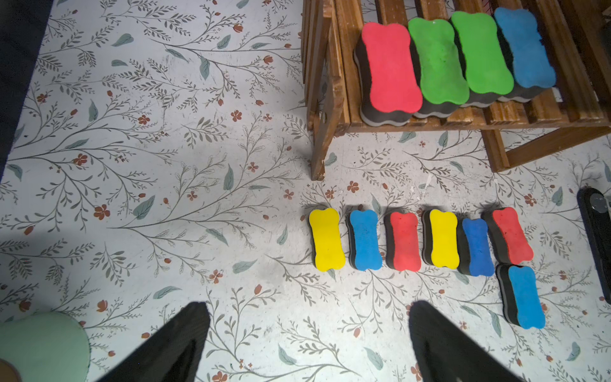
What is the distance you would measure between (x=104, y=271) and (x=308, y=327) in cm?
25.4

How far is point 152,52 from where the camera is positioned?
32.7 centimetres

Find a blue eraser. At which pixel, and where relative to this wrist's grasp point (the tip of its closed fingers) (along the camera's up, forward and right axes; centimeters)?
[525, 49], offset (15.0, 6.6, 16.6)

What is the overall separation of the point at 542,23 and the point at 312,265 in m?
0.332

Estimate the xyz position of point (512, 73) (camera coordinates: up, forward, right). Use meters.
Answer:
(0.082, 0.158, 0.154)

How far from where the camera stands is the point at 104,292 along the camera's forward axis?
0.823 ft

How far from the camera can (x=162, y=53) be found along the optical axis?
329mm

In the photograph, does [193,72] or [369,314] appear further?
[193,72]

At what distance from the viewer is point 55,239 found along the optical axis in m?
0.259

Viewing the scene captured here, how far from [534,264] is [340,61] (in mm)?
381

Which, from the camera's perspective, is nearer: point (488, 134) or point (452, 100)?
point (452, 100)

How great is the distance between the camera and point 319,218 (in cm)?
27.3

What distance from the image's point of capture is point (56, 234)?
26.0 cm

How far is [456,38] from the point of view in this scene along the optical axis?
161 mm

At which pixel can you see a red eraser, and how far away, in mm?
(390, 69), 148 mm

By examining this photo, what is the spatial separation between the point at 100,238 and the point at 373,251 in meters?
0.340

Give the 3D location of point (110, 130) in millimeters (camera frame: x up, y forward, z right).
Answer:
(78, 295, -268)

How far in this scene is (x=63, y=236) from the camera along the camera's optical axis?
260mm

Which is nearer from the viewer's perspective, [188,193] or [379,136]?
[188,193]
